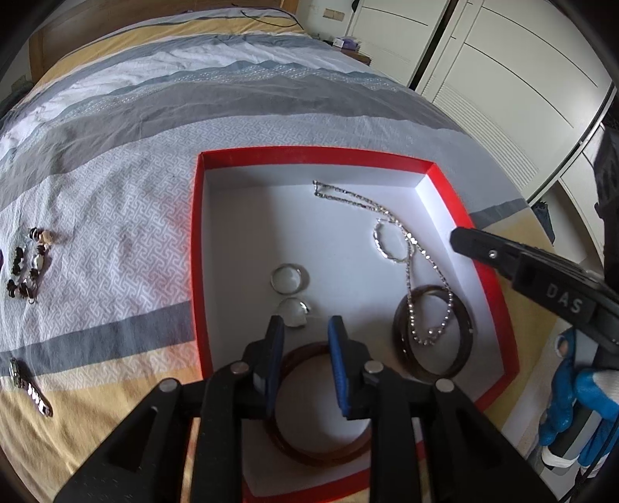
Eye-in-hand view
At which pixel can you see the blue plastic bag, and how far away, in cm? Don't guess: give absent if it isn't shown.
absent

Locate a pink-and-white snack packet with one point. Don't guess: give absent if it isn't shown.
absent

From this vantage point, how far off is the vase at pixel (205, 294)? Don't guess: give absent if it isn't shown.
absent

How far does the camera sit from the red box at pixel (195, 247)? Don't guess: give absent if it isn't shown.
It's roughly 10.7 cm from the lens.

At which pixel can you see the bedspread, and how far away, in cm? Don't guess: give absent if it isn't shown.
(116, 240), 12.9 cm

